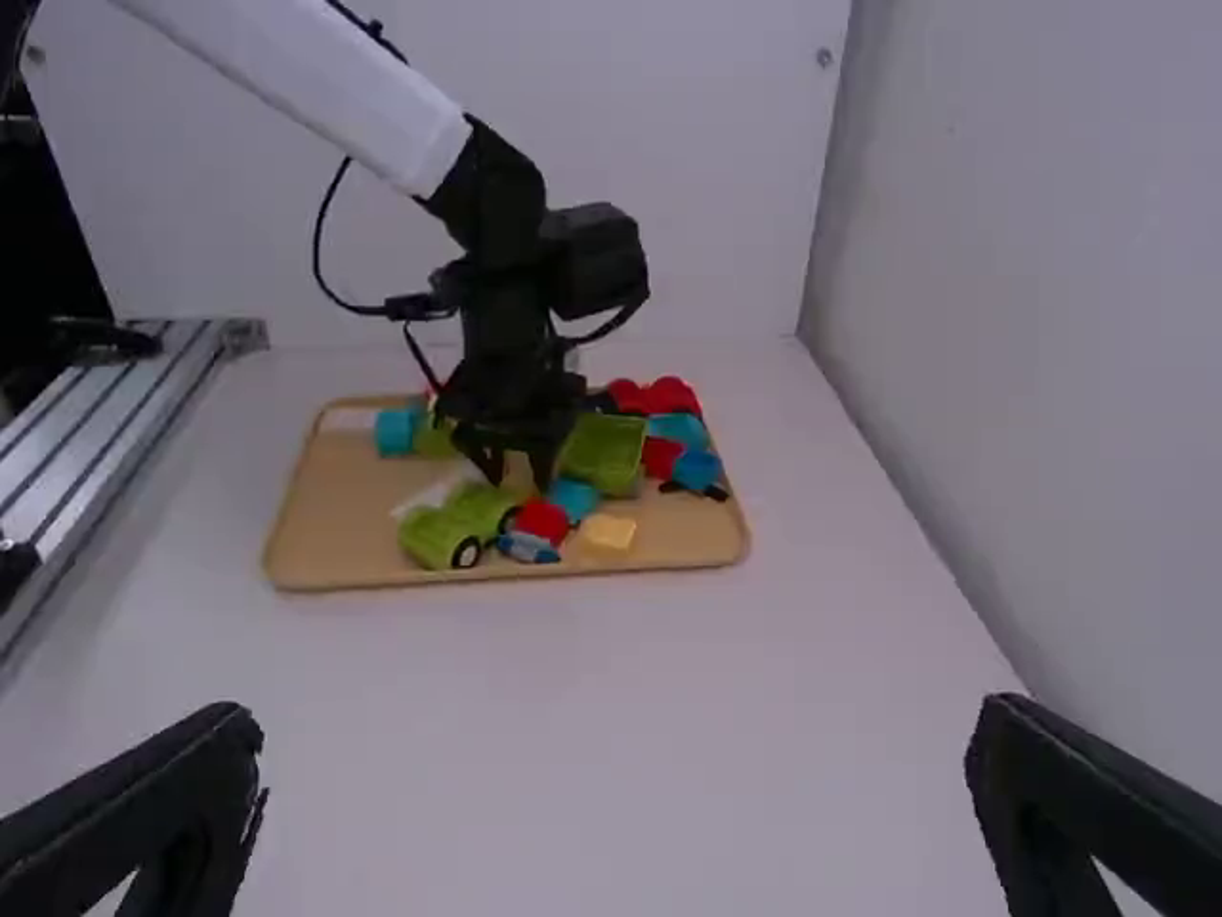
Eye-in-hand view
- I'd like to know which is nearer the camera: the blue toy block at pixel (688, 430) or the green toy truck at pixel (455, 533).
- The green toy truck.
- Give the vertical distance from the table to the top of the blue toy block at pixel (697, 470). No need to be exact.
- 0.03 metres.
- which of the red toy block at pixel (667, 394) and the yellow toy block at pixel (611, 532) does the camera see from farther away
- The red toy block.
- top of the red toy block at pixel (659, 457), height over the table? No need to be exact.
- 0.03 metres.
